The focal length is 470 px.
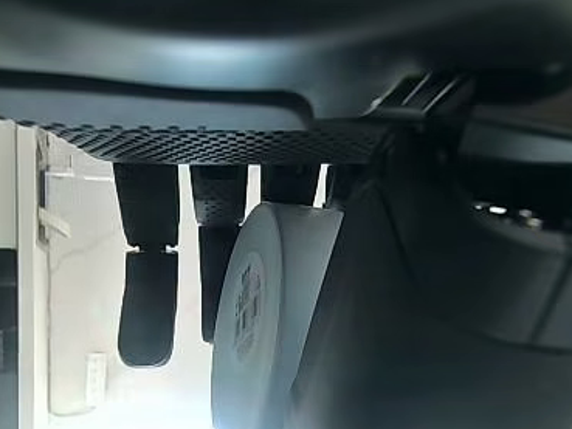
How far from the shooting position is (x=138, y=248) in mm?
150

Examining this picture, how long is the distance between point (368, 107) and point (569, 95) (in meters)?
0.023

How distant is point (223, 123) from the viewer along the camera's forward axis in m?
0.067

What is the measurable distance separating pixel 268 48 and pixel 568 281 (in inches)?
1.70

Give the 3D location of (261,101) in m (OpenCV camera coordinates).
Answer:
(-0.003, -0.014, 0.061)

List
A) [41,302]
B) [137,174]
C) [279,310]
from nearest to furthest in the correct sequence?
1. [279,310]
2. [137,174]
3. [41,302]

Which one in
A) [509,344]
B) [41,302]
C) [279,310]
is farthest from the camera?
[41,302]

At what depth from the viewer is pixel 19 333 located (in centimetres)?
127.7

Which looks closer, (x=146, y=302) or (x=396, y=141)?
(x=396, y=141)

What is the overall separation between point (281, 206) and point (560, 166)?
0.209ft

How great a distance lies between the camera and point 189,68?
0.186 ft

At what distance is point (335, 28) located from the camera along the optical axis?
0.174ft

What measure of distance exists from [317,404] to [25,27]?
0.066 m

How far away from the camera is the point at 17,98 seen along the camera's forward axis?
62 millimetres

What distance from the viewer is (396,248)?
62mm

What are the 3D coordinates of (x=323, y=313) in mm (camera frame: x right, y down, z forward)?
(6, 16, 75)

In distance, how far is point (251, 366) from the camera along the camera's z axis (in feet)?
0.340

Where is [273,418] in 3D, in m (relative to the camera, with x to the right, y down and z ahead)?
(-0.003, 0.042, 0.093)

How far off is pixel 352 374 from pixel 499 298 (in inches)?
0.91

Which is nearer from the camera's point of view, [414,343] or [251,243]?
[414,343]

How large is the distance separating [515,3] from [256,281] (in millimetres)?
77

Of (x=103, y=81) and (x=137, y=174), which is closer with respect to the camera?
(x=103, y=81)

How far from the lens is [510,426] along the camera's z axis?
0.063 m
